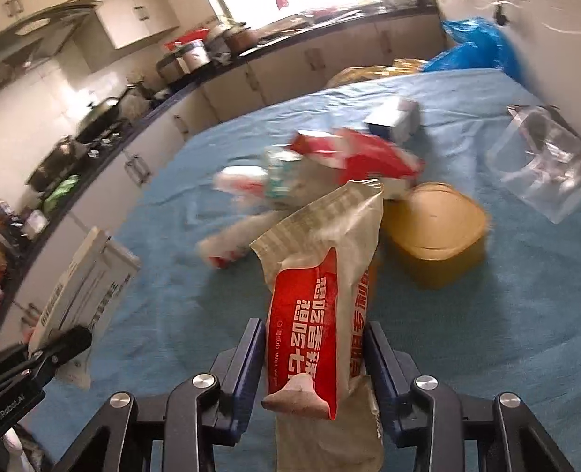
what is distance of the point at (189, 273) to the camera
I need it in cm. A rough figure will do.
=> The point at (189, 273) sits about 28 cm away.
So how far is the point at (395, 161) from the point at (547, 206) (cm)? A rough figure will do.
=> Best guess: 14 cm.
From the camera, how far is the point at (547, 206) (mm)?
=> Somewhere near 158 mm.
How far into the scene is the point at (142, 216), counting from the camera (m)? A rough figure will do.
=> Looks like 0.44 m.
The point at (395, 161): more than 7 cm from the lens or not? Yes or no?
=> Yes
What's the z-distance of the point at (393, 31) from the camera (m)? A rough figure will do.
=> I'd say 1.11 m.
